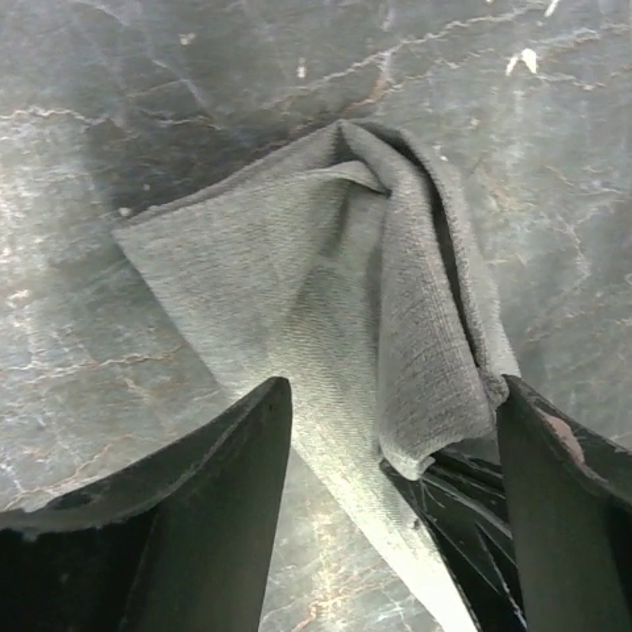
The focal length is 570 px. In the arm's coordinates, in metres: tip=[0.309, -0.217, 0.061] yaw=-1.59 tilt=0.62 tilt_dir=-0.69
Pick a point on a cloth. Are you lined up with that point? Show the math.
Cloth: at (310, 266)
Going straight down, the gripper lands at: (377, 371)
Offset right in the image ≈ -0.010 m
Offset up in the image ≈ 0.025 m
Image right, in the arm's axes = (cos(yaw), sin(yaw)) = (cos(-1.59), sin(-1.59)) = (-0.019, -1.000)
Image up, in the arm's axes = (-sin(yaw), cos(yaw)) = (1.000, -0.019)
Move = offset right × image right + offset up × image up = -0.010 × (-0.019, -1.000) + 0.025 × (1.000, -0.019) = (0.025, 0.010) m
New position = tip + move = (0.309, -0.217) + (0.025, 0.010) = (0.334, -0.207) m
Distance to move = √(0.025² + 0.010²) = 0.027 m
Lined up (within 0.02 m)? 0.027 ≥ 0.02, so no
